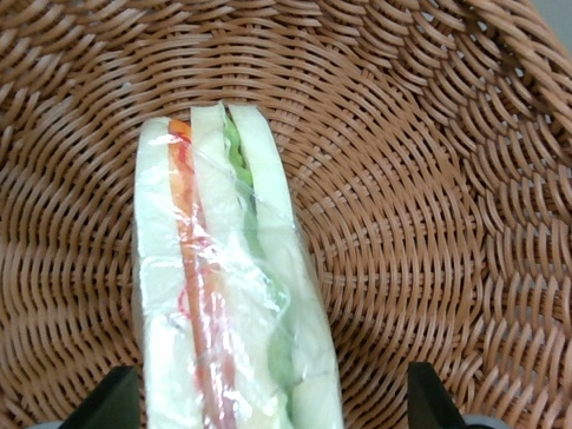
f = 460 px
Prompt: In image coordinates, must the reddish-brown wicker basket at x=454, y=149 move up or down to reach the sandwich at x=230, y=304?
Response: down

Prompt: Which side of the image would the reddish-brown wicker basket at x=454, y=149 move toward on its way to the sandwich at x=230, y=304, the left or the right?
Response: left

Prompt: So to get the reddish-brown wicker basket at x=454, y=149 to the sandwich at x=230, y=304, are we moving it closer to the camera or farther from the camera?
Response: closer

